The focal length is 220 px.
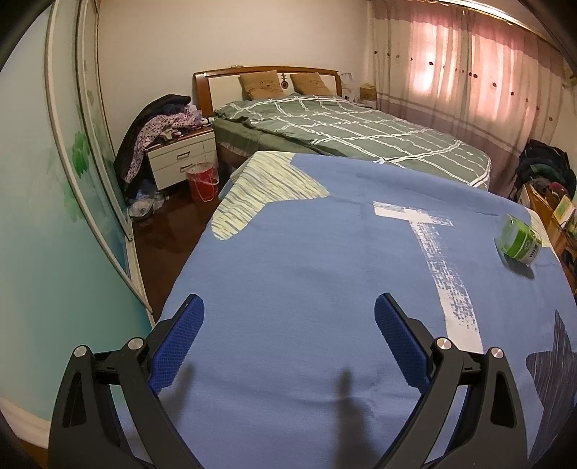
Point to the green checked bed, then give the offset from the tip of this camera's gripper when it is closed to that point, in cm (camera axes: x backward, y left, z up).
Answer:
(361,134), offset (-109.3, -47.0, 68.2)

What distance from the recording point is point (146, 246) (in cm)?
131.4

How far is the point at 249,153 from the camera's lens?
53.48 inches

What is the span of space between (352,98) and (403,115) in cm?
80.9

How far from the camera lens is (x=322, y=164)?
30.7 cm

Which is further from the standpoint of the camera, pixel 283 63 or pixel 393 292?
pixel 283 63

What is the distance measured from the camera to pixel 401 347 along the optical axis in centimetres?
7.6

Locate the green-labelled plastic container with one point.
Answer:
(519, 240)

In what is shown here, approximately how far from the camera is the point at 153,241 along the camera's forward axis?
4.431ft

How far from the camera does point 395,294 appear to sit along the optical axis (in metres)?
0.164

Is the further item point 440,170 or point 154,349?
point 440,170

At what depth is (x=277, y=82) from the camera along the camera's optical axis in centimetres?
188.9

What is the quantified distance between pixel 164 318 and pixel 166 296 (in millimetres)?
1072

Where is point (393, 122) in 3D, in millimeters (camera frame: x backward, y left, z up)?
(-1701, -1005, 1079)

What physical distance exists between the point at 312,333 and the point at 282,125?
4.580 ft

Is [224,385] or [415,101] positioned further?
[415,101]

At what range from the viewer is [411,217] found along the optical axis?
0.800 ft

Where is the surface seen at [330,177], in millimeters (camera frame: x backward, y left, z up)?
(-293, -61, 83)

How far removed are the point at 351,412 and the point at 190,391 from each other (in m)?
0.101
